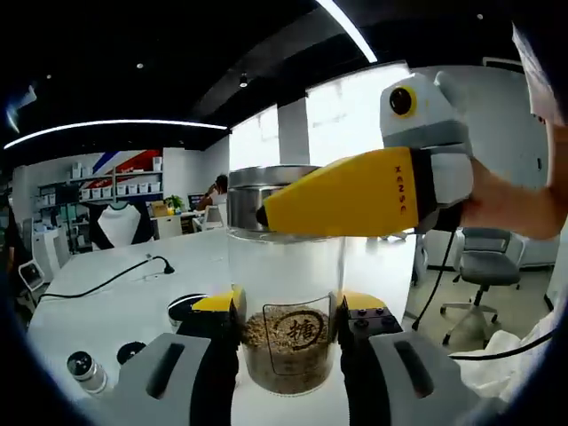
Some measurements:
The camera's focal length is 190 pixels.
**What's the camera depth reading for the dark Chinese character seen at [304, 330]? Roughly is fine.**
7cm

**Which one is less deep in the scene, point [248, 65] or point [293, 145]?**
point [248, 65]

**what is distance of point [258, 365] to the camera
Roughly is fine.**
8cm

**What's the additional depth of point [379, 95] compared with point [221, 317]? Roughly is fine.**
184cm

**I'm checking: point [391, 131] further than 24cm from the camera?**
no

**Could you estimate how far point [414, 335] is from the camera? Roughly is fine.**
5cm

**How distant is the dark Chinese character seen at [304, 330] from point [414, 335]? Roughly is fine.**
5cm

